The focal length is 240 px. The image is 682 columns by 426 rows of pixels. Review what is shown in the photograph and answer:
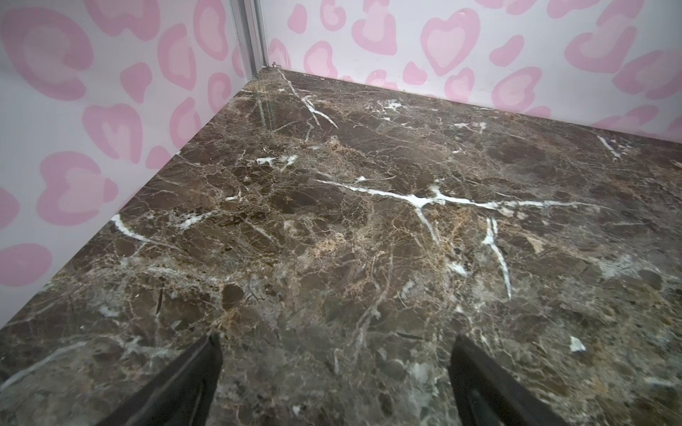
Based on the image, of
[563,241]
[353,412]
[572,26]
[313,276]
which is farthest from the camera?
[572,26]

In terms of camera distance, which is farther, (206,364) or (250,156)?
(250,156)

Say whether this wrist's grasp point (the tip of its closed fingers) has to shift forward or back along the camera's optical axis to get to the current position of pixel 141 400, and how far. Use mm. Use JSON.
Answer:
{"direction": "back", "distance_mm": 35}

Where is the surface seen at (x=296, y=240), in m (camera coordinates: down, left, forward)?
(0.022, 0.031, 0.201)

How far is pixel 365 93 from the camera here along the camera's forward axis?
0.351 meters

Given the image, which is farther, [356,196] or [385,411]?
[356,196]

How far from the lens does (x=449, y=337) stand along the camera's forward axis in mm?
161

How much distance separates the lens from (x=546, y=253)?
202 millimetres

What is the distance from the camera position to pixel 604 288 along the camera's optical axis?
185 mm

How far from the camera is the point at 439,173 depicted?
0.840ft

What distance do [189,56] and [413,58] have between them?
1.000 ft

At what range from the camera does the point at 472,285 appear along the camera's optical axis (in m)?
0.182

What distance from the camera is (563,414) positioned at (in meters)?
0.139

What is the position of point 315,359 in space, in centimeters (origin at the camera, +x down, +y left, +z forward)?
(8.7, 1.1, 15.0)

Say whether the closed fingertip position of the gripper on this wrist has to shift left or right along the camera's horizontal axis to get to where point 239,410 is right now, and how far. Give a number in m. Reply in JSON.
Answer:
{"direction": "left", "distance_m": 0.053}

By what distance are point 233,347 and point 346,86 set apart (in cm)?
34.6

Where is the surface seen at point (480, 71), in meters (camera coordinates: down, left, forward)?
(-0.187, -0.209, 0.340)

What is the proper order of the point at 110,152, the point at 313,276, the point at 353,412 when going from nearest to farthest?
the point at 353,412 → the point at 313,276 → the point at 110,152

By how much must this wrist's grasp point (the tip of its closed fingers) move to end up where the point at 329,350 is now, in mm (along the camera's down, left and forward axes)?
(33, 3, 59)

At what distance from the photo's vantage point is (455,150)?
0.279 metres

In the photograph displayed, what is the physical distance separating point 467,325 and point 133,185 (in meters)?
0.348

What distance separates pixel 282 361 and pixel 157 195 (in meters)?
0.184

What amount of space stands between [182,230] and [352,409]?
179 millimetres

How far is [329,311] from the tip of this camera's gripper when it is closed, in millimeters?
74

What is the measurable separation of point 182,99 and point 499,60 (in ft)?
1.388

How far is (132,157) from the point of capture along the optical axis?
0.261m

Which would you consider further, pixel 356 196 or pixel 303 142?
pixel 303 142
